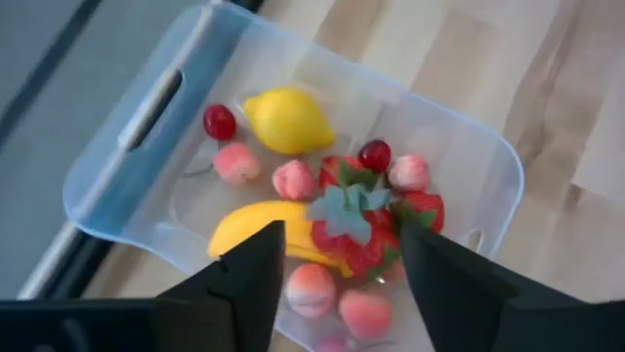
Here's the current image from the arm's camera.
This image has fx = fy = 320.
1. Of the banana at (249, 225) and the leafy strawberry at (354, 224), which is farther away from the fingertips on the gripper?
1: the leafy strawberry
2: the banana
2: the banana
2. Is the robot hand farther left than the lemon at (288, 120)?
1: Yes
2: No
2: No
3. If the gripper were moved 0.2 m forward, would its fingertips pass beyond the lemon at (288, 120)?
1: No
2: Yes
2: Yes
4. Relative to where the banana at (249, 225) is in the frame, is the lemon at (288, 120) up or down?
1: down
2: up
2: up
